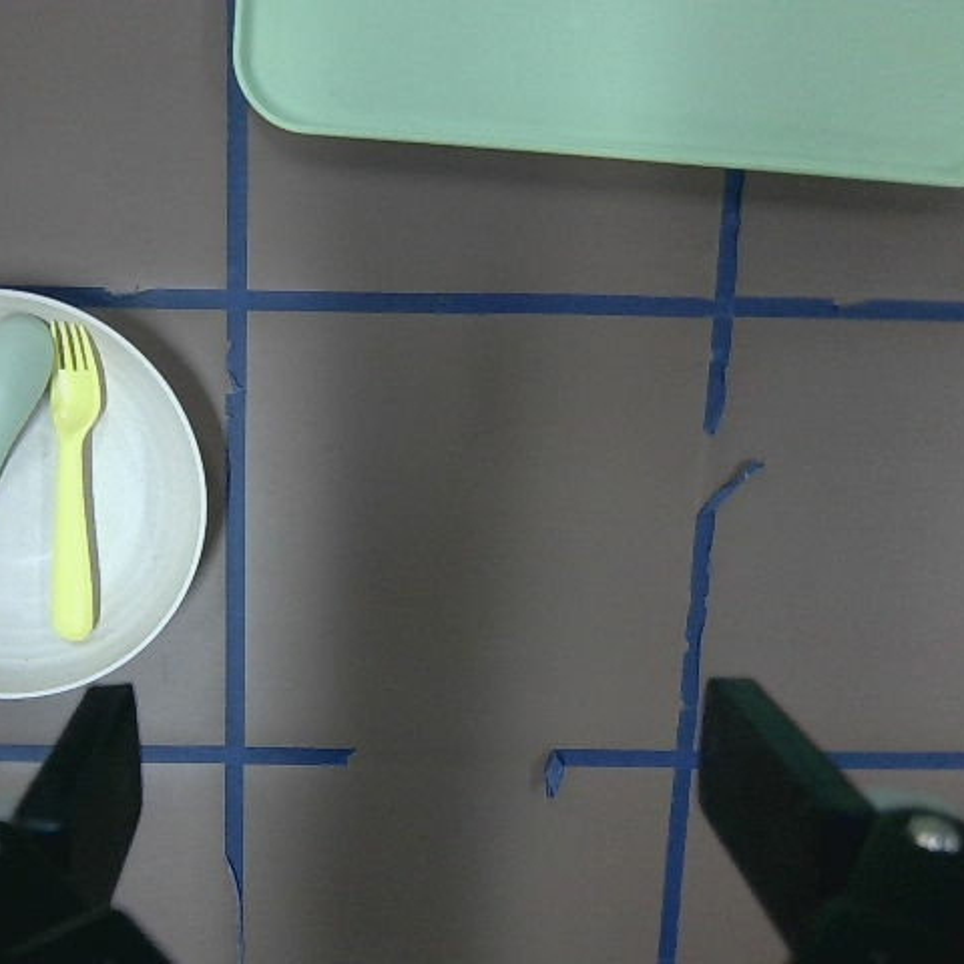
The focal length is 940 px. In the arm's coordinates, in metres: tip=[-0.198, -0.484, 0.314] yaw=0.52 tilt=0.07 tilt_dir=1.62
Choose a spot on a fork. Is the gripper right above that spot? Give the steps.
Fork: pixel (77, 380)
Spot straight below the gripper: (367, 466)
Offset right in the image ≈ -0.139 m
Offset up in the image ≈ 0.046 m
Image right, in the arm's axes = (cos(yaw), sin(yaw)) = (cos(0.52), sin(0.52)) = (0.868, 0.497)
Image up, in the arm's axes = (-sin(yaw), cos(yaw)) = (-0.497, 0.868)
Move = offset right × image right + offset up × image up = -0.139 × (0.868, 0.497) + 0.046 × (-0.497, 0.868) = (-0.144, -0.029) m
New position = tip + move = (-0.198, -0.484) + (-0.144, -0.029) = (-0.342, -0.513) m
Distance to move = √((-0.144)² + (-0.029)²) = 0.147 m
Lined up (within 0.02 m)? 0.147 ≥ 0.02, so no
